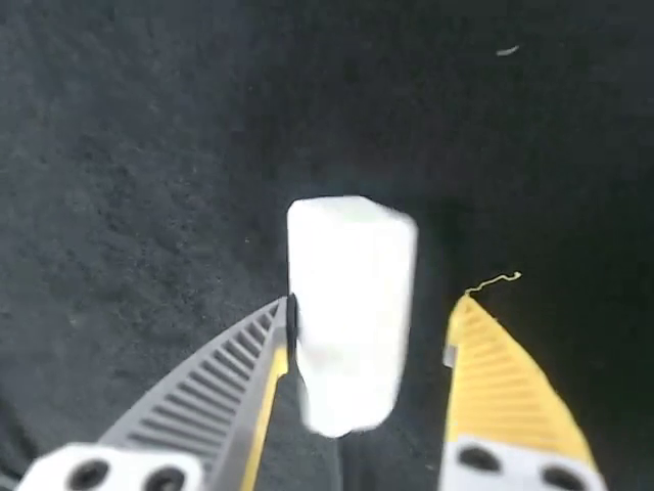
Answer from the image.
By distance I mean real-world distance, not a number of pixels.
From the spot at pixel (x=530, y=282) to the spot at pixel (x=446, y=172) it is 3.7 cm.
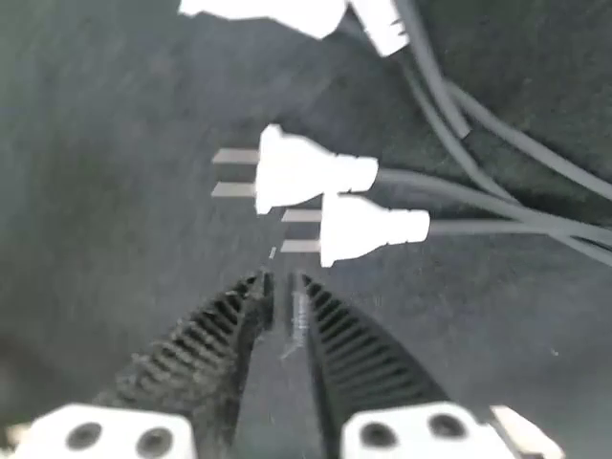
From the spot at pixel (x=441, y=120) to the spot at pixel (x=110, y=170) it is 11.1 cm.
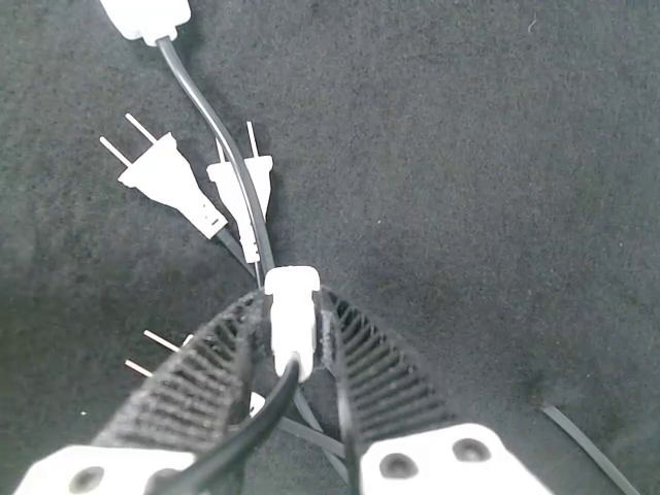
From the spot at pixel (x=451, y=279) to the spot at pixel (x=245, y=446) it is 12.9 cm.
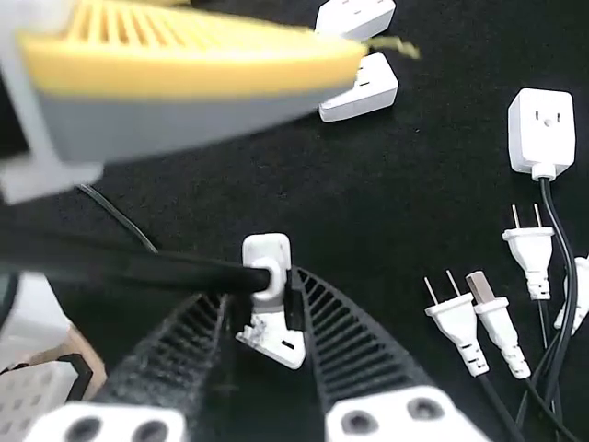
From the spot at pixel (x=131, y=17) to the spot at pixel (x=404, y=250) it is 19.0 cm.
